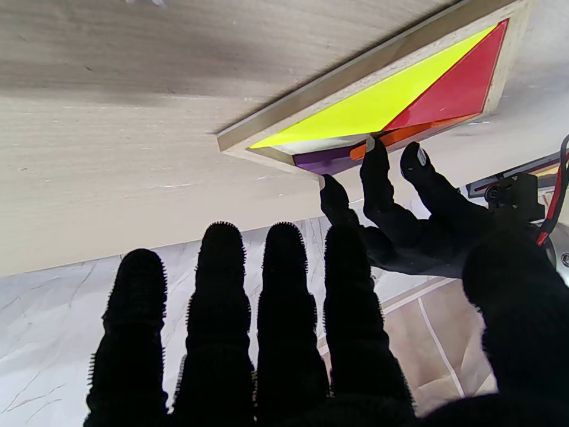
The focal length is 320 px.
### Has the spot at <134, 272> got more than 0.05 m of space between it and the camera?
yes

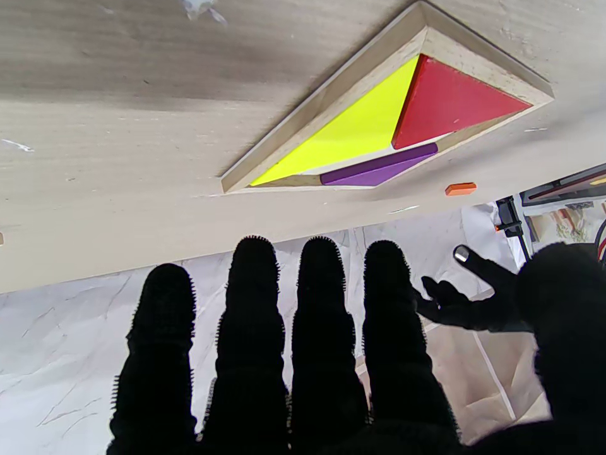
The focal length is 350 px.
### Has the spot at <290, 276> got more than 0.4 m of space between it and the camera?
yes

